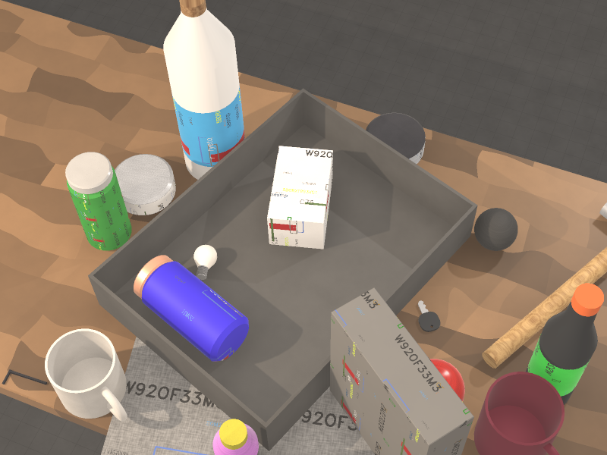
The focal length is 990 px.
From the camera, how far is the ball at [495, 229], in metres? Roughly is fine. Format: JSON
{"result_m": 1.3}
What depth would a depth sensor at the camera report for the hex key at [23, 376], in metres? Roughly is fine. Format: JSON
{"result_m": 1.2}
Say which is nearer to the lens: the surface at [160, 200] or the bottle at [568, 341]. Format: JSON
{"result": "bottle at [568, 341]"}
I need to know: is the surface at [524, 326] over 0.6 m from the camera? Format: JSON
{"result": true}
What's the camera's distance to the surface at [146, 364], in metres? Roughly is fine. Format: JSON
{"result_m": 1.2}
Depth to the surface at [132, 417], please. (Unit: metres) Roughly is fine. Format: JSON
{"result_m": 1.2}
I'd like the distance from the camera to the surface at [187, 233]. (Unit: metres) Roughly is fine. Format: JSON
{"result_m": 1.3}
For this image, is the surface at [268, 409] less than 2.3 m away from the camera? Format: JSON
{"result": true}
